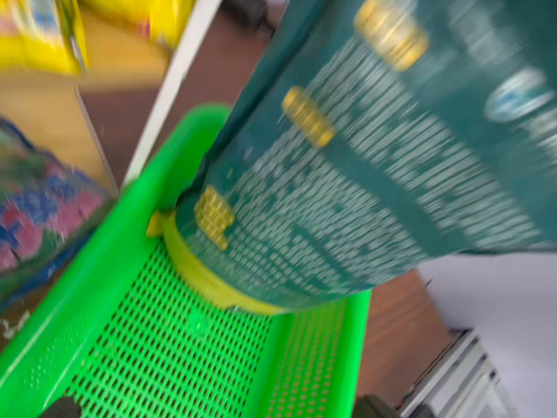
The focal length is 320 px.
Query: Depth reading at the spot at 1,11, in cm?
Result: 10.4
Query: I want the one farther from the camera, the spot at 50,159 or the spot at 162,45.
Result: spot at 50,159
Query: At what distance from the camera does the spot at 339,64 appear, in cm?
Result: 15.8
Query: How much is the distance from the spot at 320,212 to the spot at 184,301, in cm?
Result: 20.3
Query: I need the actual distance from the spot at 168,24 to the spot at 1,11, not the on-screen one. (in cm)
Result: 7.6
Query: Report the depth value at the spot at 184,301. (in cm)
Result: 33.4
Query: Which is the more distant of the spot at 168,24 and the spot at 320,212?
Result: spot at 320,212
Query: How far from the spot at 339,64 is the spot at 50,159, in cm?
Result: 21.8
